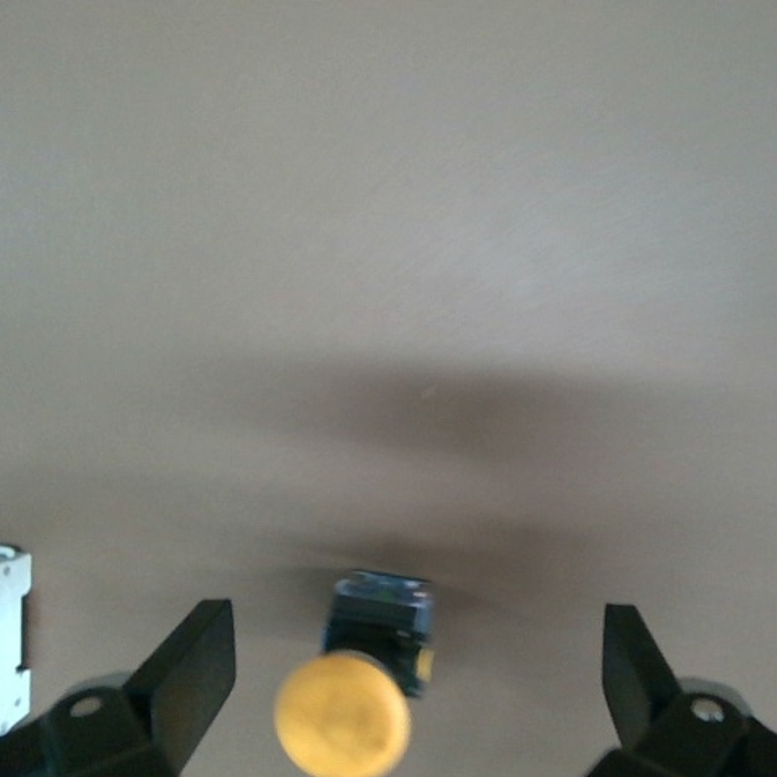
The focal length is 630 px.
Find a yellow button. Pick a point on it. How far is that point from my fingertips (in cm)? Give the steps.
Where the fingertips would meet: at (425, 620), depth ≈ 16.4 cm
Yellow button: at (341, 709), depth ≈ 17.8 cm
Ahead = object depth - fingertip depth = 17.8 - 16.4 = 1.4 cm
Right of the fingertips ≈ -2.5 cm
Down from the fingertips ≈ 3.1 cm
Straight-line distance = √(ahead² + right² + down²) = √(1.4² + (-2.5)² + 3.1²) = 4.2 cm
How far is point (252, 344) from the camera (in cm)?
25.2
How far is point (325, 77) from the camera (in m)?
0.240
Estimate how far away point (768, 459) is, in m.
0.245
